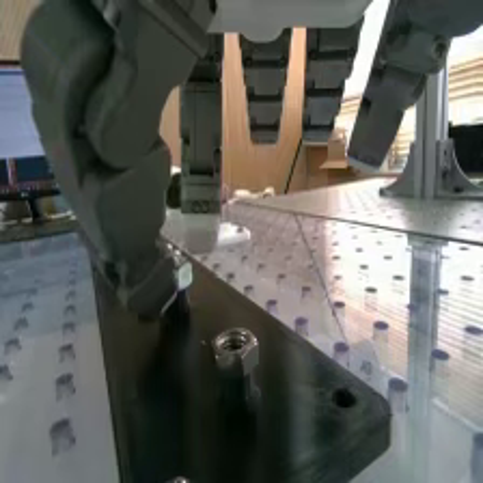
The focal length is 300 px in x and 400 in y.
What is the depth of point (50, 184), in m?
0.933
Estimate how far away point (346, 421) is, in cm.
7.8
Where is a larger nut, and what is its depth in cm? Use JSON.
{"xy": [238, 352], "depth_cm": 7.9}
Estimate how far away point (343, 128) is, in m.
3.237
